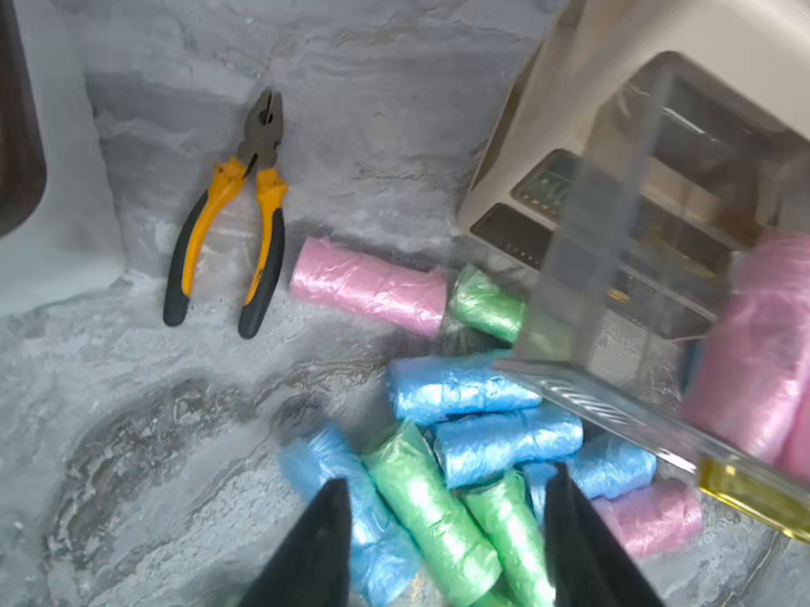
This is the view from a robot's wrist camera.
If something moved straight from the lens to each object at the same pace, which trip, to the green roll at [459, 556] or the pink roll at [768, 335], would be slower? the green roll
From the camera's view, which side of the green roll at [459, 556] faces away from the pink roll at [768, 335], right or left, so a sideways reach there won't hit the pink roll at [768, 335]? left
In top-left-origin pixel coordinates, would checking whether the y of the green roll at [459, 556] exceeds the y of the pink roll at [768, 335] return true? yes
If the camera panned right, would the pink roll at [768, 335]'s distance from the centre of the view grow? no
